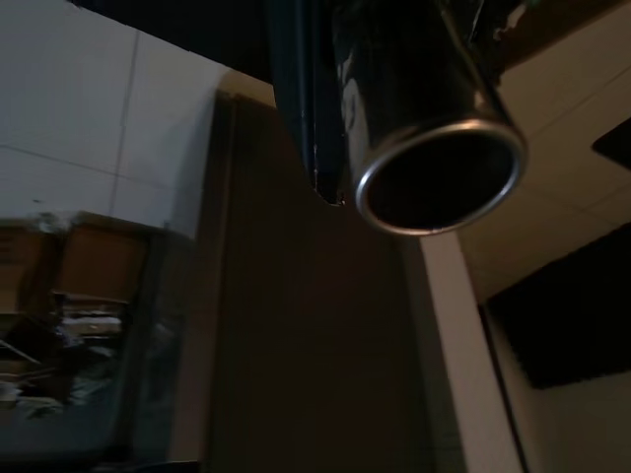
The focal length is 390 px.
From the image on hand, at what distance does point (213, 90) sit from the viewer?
920mm

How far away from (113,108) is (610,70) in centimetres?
122.0

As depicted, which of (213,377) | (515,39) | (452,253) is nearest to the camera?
(213,377)

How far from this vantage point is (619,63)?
2.998ft

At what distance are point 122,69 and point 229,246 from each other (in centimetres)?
49.5

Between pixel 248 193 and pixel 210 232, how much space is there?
13.2 cm

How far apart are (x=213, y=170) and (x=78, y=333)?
2.847 feet

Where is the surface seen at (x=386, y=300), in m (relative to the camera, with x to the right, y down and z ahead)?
(0.167, 0.130, 0.878)

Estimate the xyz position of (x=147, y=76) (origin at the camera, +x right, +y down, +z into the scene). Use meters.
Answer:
(-0.380, -0.382, 0.880)

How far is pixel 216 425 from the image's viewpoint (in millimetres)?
576

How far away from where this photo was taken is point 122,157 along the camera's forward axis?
1079 millimetres

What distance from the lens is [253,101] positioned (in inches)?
37.33

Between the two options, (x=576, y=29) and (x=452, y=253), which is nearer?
(x=576, y=29)

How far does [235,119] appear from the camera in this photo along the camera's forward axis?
2.912 feet

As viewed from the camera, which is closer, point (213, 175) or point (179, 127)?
point (213, 175)

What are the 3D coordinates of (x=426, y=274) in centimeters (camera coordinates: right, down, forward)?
(26.0, 7.2, 88.9)

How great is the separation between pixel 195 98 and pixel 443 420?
0.915 meters

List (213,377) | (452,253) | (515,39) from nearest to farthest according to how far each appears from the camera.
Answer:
1. (213,377)
2. (515,39)
3. (452,253)

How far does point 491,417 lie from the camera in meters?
0.801

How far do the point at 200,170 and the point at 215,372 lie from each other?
0.417 m

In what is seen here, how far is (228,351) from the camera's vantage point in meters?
0.638

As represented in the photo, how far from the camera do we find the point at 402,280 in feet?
3.044
